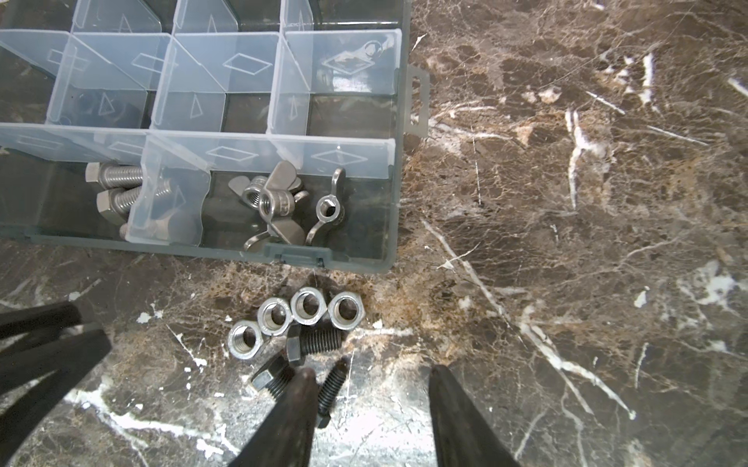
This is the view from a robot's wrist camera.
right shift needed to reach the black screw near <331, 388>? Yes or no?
No.
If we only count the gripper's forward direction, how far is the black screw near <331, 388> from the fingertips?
0.047 meters.
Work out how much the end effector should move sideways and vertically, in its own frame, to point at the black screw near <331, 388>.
Left 0.026 meters and down 0.074 meters.
